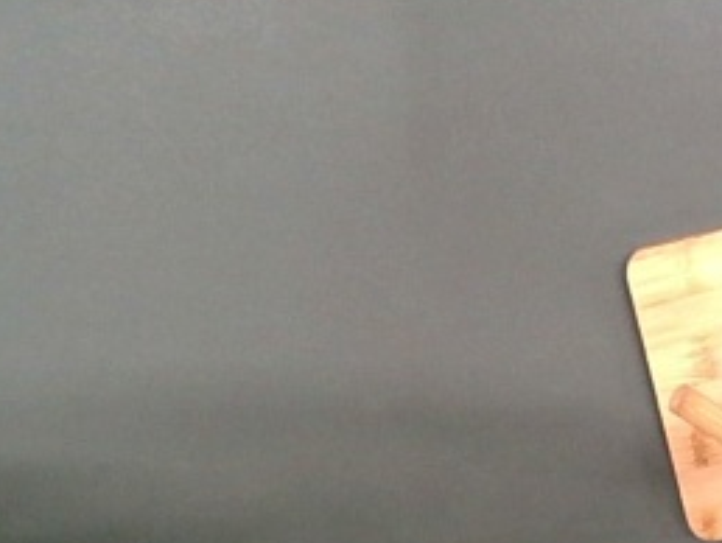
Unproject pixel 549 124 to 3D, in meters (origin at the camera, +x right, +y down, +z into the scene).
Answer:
(0.096, -0.075, 0.544)

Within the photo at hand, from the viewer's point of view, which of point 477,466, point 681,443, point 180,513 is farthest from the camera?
point 180,513

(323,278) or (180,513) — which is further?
(180,513)

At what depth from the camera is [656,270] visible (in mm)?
531

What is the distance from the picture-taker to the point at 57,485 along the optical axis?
2.105 ft

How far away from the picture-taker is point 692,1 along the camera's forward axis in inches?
20.40

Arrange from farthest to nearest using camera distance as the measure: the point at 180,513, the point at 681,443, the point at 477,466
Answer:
the point at 180,513 > the point at 477,466 > the point at 681,443

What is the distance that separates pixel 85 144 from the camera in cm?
60.5

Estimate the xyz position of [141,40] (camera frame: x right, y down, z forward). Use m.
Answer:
(-0.110, -0.119, 0.589)

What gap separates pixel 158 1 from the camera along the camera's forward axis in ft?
1.92

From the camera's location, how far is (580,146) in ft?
1.78

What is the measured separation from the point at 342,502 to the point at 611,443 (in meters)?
0.15

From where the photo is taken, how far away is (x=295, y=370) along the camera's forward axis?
598mm

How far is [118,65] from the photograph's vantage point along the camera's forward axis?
594 mm

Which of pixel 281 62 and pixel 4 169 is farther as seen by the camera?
pixel 4 169

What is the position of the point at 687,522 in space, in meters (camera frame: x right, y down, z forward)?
(0.174, 0.135, 0.560)

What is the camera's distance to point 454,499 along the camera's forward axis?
1.931 feet

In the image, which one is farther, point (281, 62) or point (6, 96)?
point (6, 96)

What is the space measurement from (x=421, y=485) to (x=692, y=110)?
0.25 metres

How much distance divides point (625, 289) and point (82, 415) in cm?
30.6

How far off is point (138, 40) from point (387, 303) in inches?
7.35

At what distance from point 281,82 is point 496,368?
0.608ft

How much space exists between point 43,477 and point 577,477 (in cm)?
29.8
